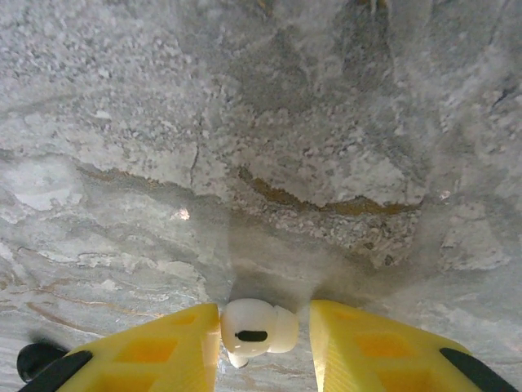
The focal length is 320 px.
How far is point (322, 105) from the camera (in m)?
0.061
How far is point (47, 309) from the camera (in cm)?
11.7
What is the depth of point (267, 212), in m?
0.077
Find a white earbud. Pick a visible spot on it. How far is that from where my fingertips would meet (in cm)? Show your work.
Where the fingertips would meet: pixel (265, 317), depth: about 9.3 cm
White earbud: pixel (256, 327), depth: about 8.7 cm
Forward = object depth - fingertip depth = 8.7 - 9.3 = -0.6 cm
Right of the fingertips: about -0.3 cm
Down from the fingertips: about 0.0 cm
Total distance = sqrt(forward^2 + right^2 + down^2) = sqrt((-0.6)^2 + (-0.3)^2 + 0.0^2) = 0.7 cm
